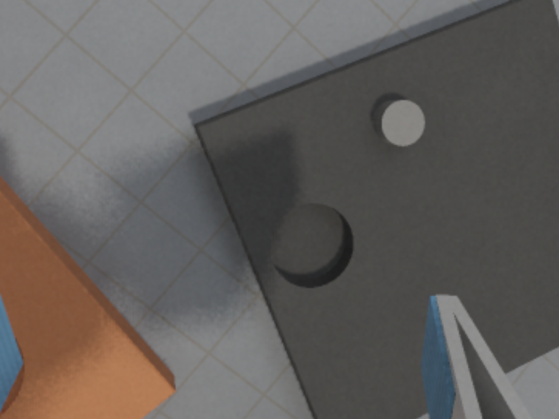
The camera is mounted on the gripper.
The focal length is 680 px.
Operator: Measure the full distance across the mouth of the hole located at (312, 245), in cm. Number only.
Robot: 2
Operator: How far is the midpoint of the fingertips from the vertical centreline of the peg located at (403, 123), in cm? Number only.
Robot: 6
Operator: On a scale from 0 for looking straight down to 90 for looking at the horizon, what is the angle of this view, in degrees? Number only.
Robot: 14
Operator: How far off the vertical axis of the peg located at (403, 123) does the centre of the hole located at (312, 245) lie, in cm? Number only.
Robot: 4
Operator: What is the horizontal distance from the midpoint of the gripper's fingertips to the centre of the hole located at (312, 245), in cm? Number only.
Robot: 3
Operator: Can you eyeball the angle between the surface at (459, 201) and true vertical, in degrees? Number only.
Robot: 90
